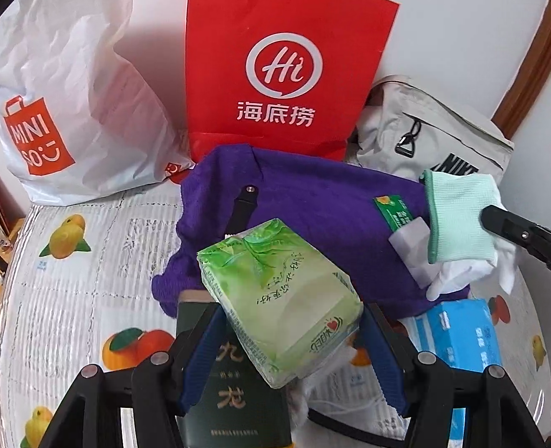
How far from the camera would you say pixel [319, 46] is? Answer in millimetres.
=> 230 mm
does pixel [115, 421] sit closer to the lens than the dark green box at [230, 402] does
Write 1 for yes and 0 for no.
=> 1
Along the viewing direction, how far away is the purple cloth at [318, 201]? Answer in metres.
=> 0.341 m
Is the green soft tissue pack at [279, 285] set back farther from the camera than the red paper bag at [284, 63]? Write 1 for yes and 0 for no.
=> 0
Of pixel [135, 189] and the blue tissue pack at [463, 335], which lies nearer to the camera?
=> The blue tissue pack at [463, 335]
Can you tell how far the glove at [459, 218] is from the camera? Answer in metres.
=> 0.153 m
